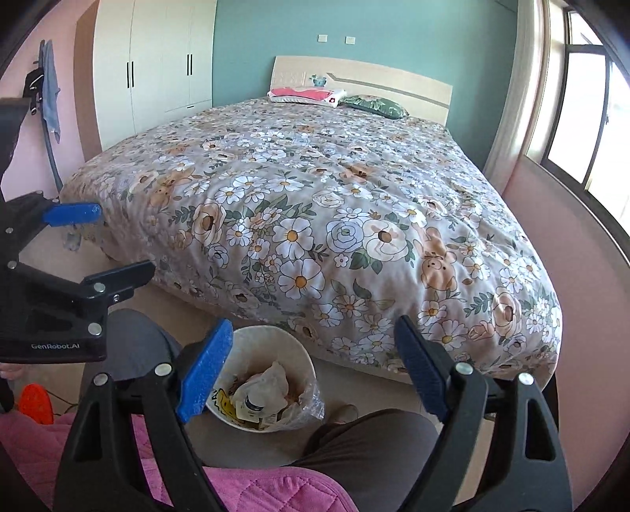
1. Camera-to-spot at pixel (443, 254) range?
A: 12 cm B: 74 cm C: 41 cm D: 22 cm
C: 41 cm
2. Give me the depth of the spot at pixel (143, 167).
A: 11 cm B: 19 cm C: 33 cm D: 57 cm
D: 57 cm
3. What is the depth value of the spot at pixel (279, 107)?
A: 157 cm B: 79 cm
A: 157 cm
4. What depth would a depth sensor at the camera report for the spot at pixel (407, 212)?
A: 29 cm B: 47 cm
B: 47 cm
